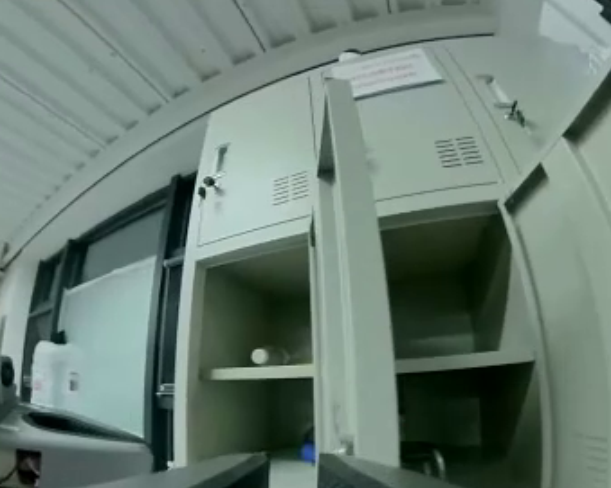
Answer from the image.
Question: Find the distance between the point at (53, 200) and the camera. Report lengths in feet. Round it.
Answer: 7

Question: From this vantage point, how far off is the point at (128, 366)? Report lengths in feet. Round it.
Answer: 5

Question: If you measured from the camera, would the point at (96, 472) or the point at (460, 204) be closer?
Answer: point at (96, 472)

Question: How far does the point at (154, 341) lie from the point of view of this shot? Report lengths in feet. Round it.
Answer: 4

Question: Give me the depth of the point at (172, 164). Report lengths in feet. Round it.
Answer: 6

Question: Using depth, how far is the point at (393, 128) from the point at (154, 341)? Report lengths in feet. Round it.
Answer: 5

